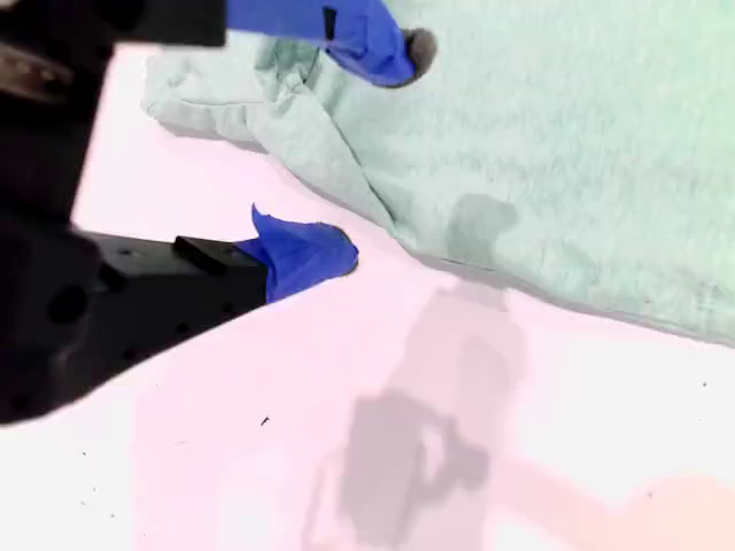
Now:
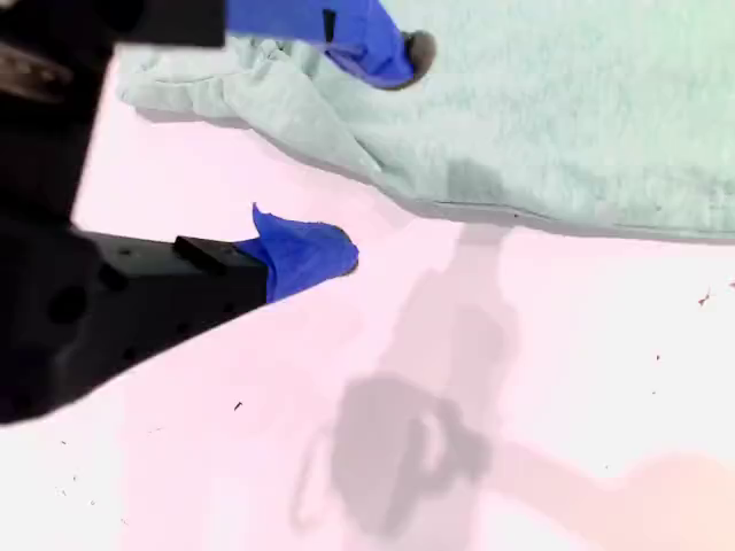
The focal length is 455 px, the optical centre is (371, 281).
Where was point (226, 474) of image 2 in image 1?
[238, 492]
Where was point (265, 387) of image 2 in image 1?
[280, 407]
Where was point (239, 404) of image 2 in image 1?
[252, 423]
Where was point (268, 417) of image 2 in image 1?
[281, 437]
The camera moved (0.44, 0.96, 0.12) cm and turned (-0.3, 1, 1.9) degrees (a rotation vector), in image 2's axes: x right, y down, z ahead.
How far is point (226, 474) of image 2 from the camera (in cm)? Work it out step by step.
Match in image 1: (238, 492)
Lens distortion: small
Without the rotation = (238, 492) rotated by (0.3, -1, -1.9) degrees = (237, 495)
Parallax in y = 495 - 474 = 21 px
Pixels from centre = 495 - 281 = 214 px
Depth = (focal length * move down - pixels from centre * move ahead) / parallax = (455 * 0.96 - 214 * 0.12) / 21 = (436.8 - 25.68) / 21 = 411.12 / 21 = 19.6 cm
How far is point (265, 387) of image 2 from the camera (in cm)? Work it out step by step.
Match in image 1: (280, 407)
Lens distortion: small
Without the rotation = (280, 407) rotated by (0.3, -1, -1.9) degrees = (276, 408)
Parallax in y = 408 - 387 = 21 px
Pixels from centre = 408 - 281 = 127 px
Depth = (focal length * move down - pixels from centre * move ahead) / parallax = (455 * 0.96 - 127 * 0.12) / 21 = (436.8 - 15.24) / 21 = 421.56 / 21 = 20.1 cm
